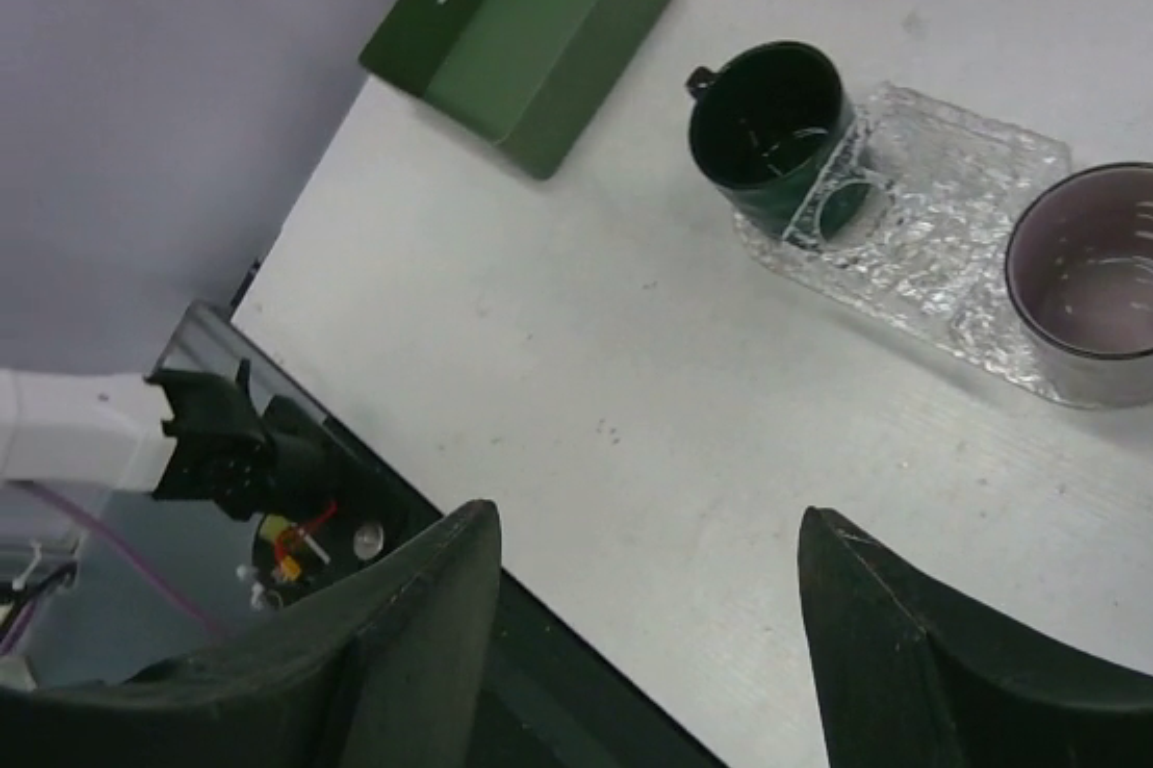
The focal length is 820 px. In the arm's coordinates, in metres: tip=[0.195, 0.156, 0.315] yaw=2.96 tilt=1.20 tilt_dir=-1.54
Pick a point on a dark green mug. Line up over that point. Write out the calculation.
Dark green mug: at (775, 115)
Going straight down, the gripper lands at: (946, 610)
Offset right in the image ≈ -0.066 m
Offset up in the image ≈ 0.291 m
Image right, in the arm's axes = (cos(yaw), sin(yaw)) = (cos(2.96), sin(2.96)) = (-0.984, 0.181)
Image up, in the arm's axes = (-sin(yaw), cos(yaw)) = (-0.181, -0.984)
Move = offset right × image right + offset up × image up = -0.066 × (-0.984, 0.181) + 0.291 × (-0.181, -0.984) = (0.012, -0.298) m
Target = tip + move = (0.195, 0.156) + (0.012, -0.298) = (0.207, -0.142) m
Length of the move = √(0.012² + (-0.298)²) = 0.298 m
Lined up before moving (within 0.02 m)? 0.298 ≥ 0.02, so no
